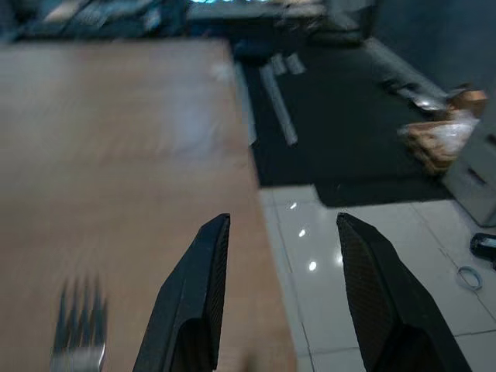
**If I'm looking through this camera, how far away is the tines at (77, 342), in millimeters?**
149 mm

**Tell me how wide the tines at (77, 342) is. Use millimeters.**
24 mm

